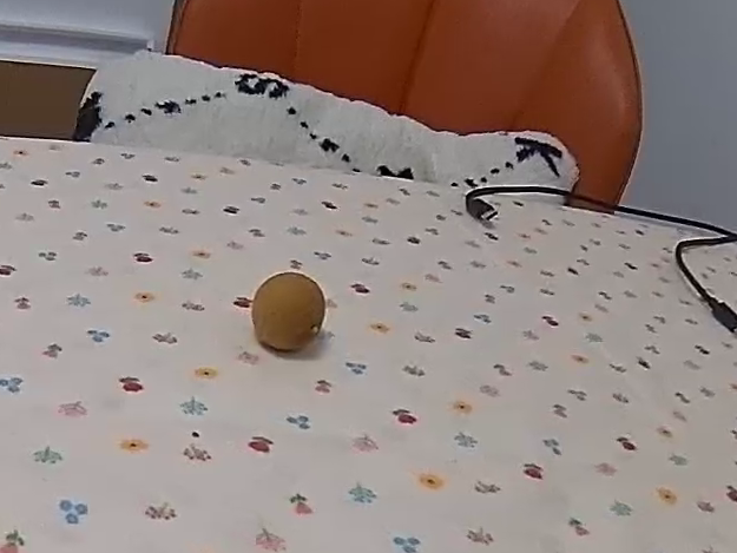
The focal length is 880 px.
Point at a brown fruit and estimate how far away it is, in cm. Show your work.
Location: (290, 308)
Endpoints: (288, 272), (288, 351)
Apparent span = 351 - 272 = 79 px
Physical span ≈ 2.7 cm
Distance = focal length × physical span / apparent span = 880 × 2.7 / 79 = 30.1 cm
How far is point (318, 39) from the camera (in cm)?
87.3
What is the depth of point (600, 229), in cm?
50.9
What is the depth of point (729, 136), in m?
1.349
